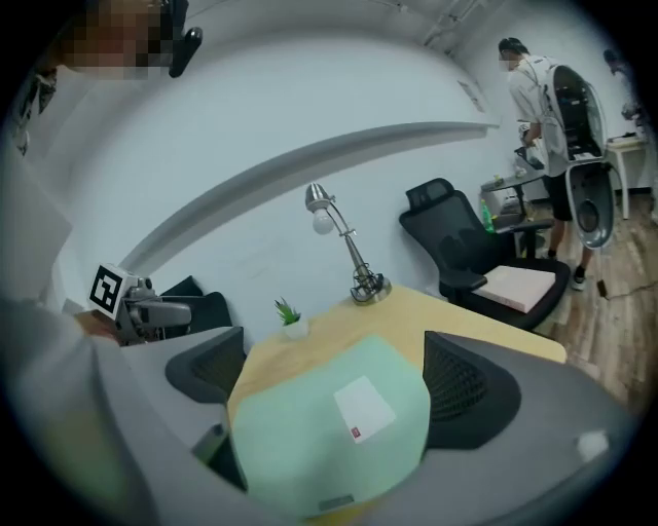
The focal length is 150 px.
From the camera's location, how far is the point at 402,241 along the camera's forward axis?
1051 millimetres

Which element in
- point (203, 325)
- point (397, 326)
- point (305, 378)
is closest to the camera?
point (305, 378)

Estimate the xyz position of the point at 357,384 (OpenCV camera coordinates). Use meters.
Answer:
(0.042, 0.193, 0.195)

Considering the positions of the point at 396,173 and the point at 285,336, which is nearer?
the point at 285,336

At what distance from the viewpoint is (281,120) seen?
0.69 meters

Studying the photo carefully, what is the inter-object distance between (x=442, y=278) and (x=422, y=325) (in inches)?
14.28

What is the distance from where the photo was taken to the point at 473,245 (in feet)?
2.42

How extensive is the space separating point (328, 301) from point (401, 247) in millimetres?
636

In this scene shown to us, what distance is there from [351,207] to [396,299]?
688mm

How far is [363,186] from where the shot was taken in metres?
0.96

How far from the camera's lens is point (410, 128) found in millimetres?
945

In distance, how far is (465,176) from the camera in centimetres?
119.0

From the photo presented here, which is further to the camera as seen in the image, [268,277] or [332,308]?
[268,277]

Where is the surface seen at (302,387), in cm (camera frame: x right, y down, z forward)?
(-4.9, 24.1, 23.5)

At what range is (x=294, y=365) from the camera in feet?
1.15

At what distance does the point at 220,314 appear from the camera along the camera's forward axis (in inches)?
28.99

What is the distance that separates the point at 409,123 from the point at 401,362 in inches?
55.45

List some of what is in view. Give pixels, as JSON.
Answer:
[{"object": "white card", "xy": [363, 408]}]
